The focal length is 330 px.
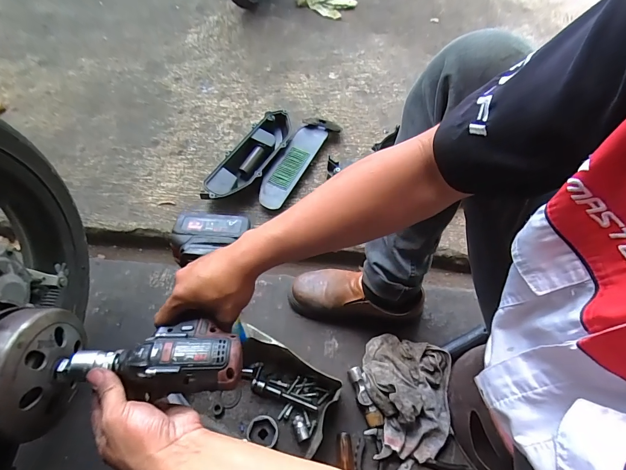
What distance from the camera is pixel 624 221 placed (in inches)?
8.25

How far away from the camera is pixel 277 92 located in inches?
45.06

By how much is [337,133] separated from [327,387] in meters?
0.712

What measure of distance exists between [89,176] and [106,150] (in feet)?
0.377

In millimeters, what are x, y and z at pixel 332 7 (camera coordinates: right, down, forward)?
(82, -934, 1356)

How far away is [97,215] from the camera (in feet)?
2.902

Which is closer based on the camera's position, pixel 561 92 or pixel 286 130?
pixel 561 92

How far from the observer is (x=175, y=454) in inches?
11.75

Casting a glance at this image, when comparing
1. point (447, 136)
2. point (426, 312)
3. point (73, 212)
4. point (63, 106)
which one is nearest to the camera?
point (447, 136)

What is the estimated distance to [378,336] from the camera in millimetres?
680

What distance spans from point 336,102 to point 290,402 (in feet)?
2.987

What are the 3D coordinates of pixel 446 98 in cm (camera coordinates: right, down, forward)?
(15.4, -15.9, 38.3)

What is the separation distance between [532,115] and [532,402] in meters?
0.241

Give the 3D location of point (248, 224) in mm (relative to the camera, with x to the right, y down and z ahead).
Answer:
(-99, -15, 502)

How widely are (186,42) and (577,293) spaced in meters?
1.508

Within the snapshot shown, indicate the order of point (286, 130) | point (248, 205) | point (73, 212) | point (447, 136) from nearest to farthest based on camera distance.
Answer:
point (447, 136) < point (73, 212) < point (248, 205) < point (286, 130)

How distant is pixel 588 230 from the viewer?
0.739 ft

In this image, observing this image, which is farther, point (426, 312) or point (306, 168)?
point (306, 168)

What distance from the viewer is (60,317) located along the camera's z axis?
1.223ft

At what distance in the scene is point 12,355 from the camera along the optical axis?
310 mm

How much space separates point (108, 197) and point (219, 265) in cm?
72.4

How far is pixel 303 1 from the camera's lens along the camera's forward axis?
138.3 cm

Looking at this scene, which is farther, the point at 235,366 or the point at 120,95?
the point at 120,95
